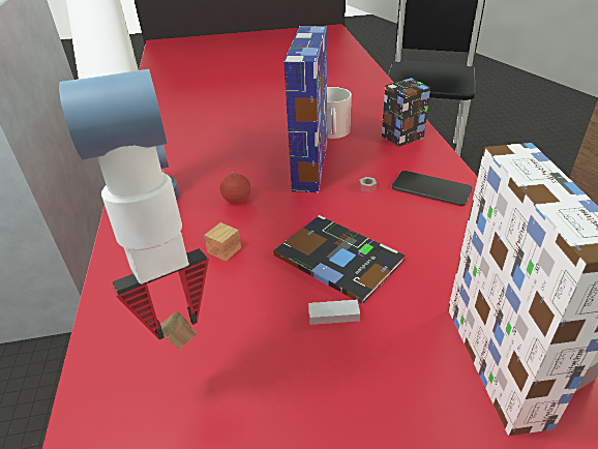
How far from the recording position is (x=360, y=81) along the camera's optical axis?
1.453 m

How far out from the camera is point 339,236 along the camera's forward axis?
0.853 meters

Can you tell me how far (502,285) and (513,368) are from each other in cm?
9.5

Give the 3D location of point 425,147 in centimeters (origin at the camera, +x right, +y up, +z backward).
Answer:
(30.0, 18.2, -111.6)

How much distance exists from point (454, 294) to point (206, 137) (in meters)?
0.760

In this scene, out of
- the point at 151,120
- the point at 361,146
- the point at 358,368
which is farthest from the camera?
the point at 361,146

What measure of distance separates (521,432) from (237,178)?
25.09 inches

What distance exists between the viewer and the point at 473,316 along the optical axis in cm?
62.8

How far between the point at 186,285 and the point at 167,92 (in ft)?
3.411

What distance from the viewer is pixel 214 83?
1.481 meters

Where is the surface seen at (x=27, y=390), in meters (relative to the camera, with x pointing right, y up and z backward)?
(-0.901, -0.551, -1.599)

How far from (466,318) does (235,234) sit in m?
0.400

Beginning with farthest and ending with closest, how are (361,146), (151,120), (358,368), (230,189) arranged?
(361,146) > (230,189) > (358,368) > (151,120)

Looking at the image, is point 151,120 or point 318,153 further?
point 318,153

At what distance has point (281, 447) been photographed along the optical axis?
22.25 inches

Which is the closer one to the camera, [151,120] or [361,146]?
[151,120]

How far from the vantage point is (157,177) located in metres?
0.461

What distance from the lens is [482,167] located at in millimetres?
558

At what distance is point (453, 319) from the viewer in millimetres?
700

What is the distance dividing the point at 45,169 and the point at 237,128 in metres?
0.723

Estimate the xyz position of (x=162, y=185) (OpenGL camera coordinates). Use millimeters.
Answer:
(-132, 38, -464)

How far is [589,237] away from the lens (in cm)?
41.4
